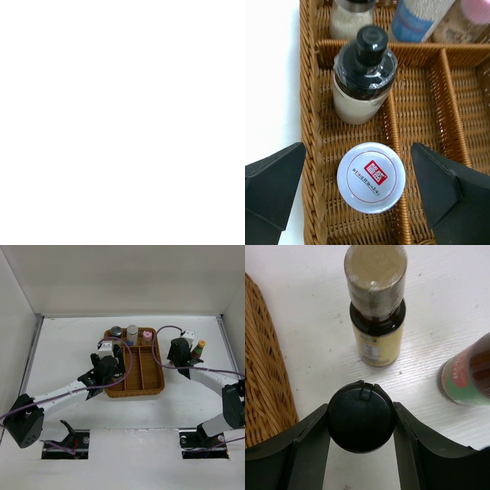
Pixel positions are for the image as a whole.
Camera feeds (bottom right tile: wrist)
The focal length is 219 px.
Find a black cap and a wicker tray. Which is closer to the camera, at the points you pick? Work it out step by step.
Black cap: at (361, 416), depth ≈ 12.8 cm
Wicker tray: at (257, 383), depth ≈ 18.6 cm
Depths: 12.8 < 18.6
Answer: black cap
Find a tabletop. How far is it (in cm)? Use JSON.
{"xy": [457, 300], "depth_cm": 24.7}
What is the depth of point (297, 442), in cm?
8.2
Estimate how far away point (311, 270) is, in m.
0.260
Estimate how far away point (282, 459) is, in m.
0.065
